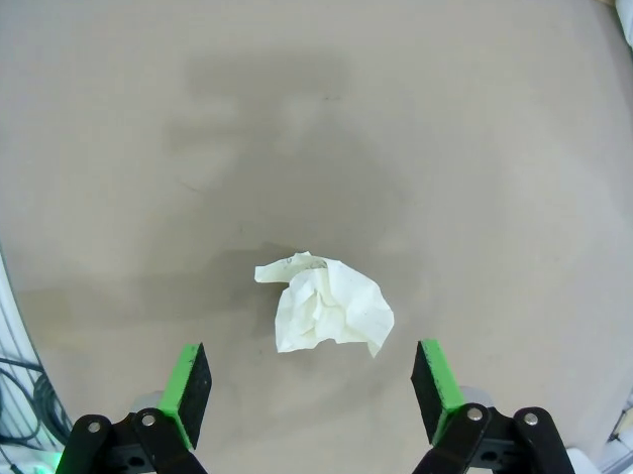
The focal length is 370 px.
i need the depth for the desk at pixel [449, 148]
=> Roughly 192 millimetres.
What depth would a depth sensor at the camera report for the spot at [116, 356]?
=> Roughly 195 millimetres.
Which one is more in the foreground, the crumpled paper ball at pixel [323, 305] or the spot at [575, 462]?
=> The crumpled paper ball at pixel [323, 305].
